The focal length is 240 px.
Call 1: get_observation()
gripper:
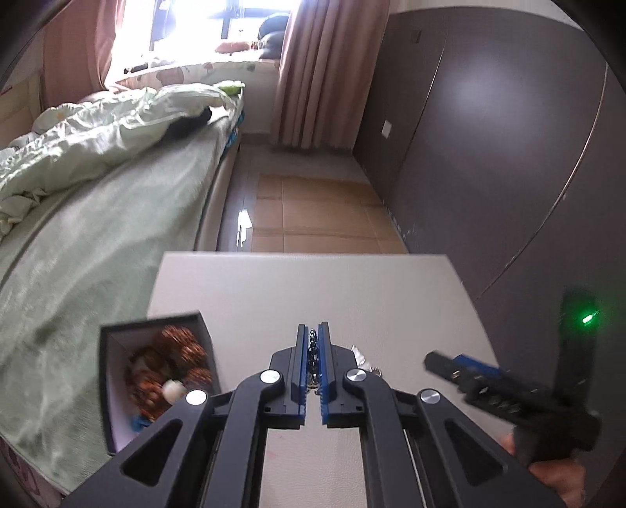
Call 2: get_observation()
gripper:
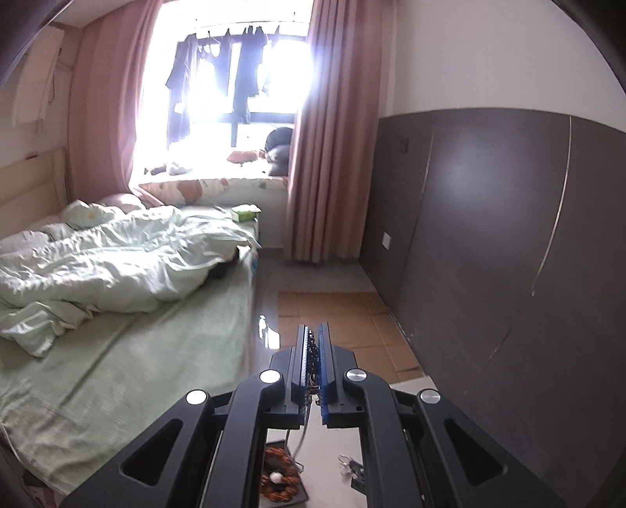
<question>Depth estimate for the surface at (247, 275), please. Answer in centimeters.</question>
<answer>89.4 centimetres</answer>
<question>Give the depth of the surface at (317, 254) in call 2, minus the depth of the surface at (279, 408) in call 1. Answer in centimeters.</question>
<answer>173.6 centimetres</answer>
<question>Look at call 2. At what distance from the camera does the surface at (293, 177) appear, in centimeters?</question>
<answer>152.7 centimetres</answer>
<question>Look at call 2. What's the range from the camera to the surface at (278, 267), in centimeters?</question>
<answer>179.9 centimetres</answer>
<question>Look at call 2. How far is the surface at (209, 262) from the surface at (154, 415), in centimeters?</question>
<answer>53.3 centimetres</answer>
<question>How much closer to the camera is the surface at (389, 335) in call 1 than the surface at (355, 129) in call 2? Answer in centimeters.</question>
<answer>116.7 centimetres</answer>
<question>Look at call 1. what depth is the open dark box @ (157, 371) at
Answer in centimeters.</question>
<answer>15.4 centimetres</answer>
